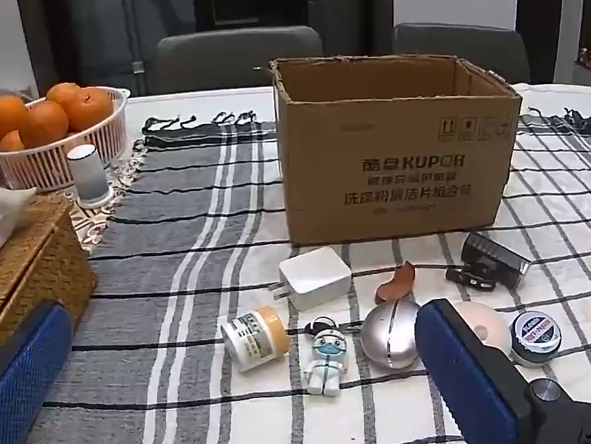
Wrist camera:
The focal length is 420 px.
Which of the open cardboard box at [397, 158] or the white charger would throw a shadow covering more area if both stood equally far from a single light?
The open cardboard box
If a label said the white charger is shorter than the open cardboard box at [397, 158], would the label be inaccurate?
No
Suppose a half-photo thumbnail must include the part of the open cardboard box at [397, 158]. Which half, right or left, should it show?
Right
